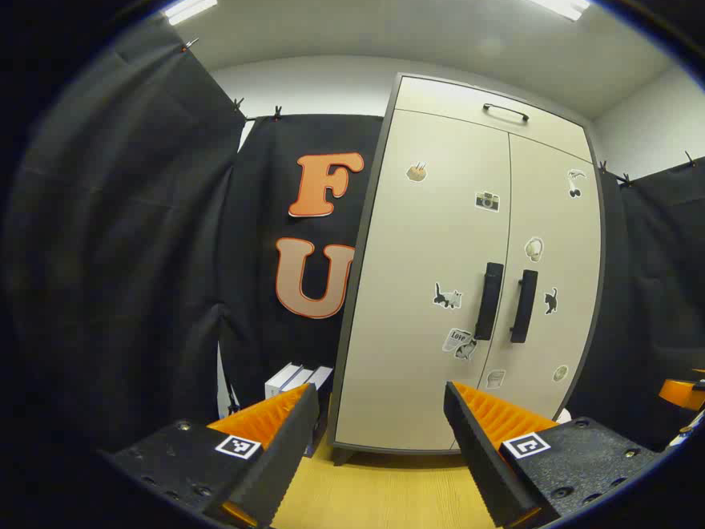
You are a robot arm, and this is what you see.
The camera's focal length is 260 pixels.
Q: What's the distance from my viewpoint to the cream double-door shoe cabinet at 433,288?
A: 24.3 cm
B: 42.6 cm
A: B
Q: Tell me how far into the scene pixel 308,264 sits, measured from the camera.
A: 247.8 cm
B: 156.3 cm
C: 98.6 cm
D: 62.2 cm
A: C
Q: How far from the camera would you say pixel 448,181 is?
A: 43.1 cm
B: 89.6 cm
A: A
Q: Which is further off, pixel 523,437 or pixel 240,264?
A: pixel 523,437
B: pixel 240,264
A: B
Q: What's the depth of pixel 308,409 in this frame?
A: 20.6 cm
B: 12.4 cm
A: B
